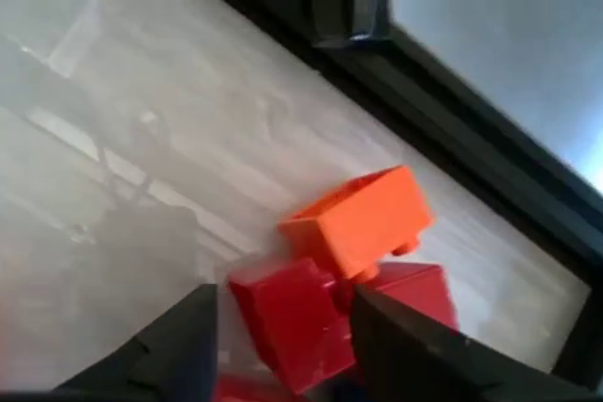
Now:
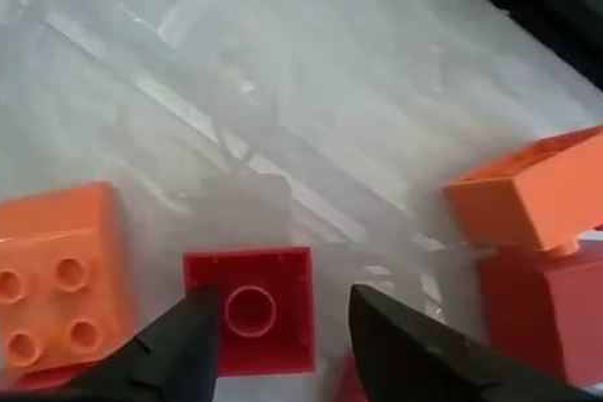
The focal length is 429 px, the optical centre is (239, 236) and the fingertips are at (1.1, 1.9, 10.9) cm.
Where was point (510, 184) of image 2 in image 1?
[316, 223]
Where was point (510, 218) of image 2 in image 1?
[323, 251]
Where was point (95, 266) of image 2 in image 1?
out of view
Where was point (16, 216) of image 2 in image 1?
out of view
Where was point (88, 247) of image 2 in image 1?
out of view
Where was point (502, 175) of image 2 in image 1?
[316, 213]
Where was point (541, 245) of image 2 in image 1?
[345, 273]
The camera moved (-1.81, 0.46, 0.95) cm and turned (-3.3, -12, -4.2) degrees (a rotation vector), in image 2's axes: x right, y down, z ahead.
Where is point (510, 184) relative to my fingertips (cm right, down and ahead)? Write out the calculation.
Match in image 1: (316, 223)
Lens distortion: small
With the camera's turn undone = (316, 223) rotated by (3.3, 12, 4.2) degrees = (416, 206)
Disparity in x = 416 - 510 = -94 px
Pixels from centre = 416 - 239 = 177 px
Depth = (focal length * move right - pixels from centre * move ahead) / disparity = (429 * (-1.81) - 177 * 0.95) / (-94) = (-776.49 - 168.15) / (-94) = -944.64 / (-94) = 10.0 cm
Right of the camera = (x - centre x) * depth / focal length = (510 - 239) * 10.0 / 429 = 6.3 cm
Down from the camera = (y - centre y) * depth / focal length = (184 - 236) * 10.0 / 429 = -1.2 cm
Offset = (right, down, depth) - fingertips = (6.3, -1.2, 10.0) - (1.1, 1.9, 10.9) = (5.2, -3.1, -0.9) cm
Between the fingers? no
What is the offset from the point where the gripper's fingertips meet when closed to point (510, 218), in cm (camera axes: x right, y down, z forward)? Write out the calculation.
Match in image 1: (323, 251)
Lens distortion: small
With the camera's turn undone = (323, 251) rotated by (3.3, 12, 4.2) degrees = (421, 236)
Disparity in x = 421 - 510 = -89 px
Pixels from centre = 421 - 239 = 182 px
Depth = (focal length * move right - pixels from centre * move ahead) / disparity = (429 * (-1.81) - 182 * 0.95) / (-89) = (-776.49 - 172.9) / (-89) = -949.39 / (-89) = 10.7 cm
Right of the camera = (x - centre x) * depth / focal length = (510 - 239) * 10.7 / 429 = 6.8 cm
Down from the camera = (y - centre y) * depth / focal length = (218 - 236) * 10.7 / 429 = -0.4 cm
Offset = (right, down, depth) - fingertips = (6.8, -0.4, 10.7) - (1.1, 1.9, 10.9) = (5.7, -2.3, -0.2) cm
Between the fingers? no
